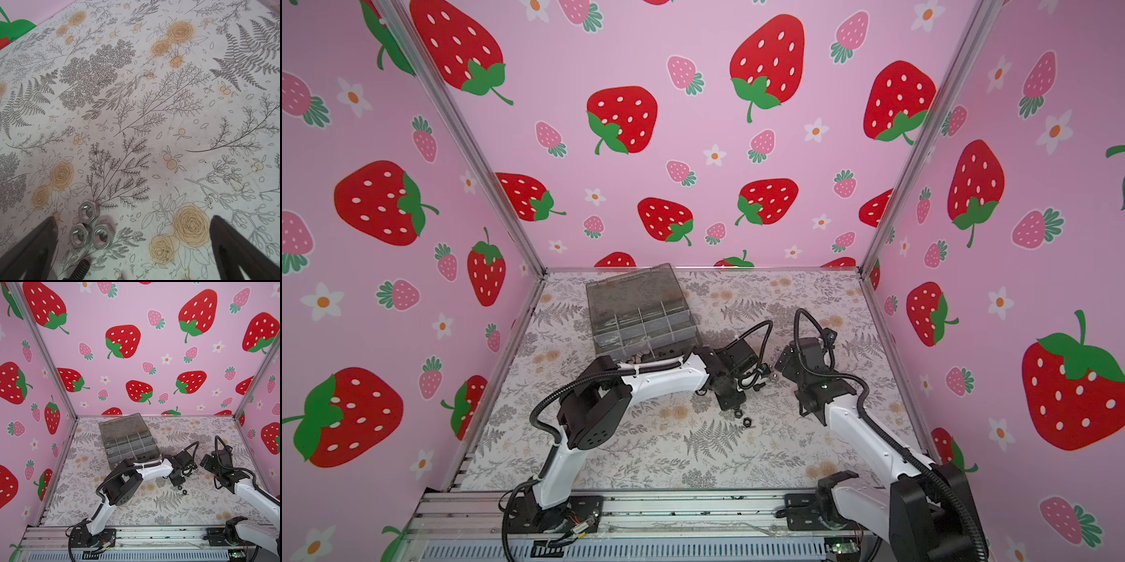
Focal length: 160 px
[request] Distance from the end of the fingers to the silver hex nuts @ (88, 213), please. I need it in centimetres. Roughly is fine.
[reply] 13 cm.
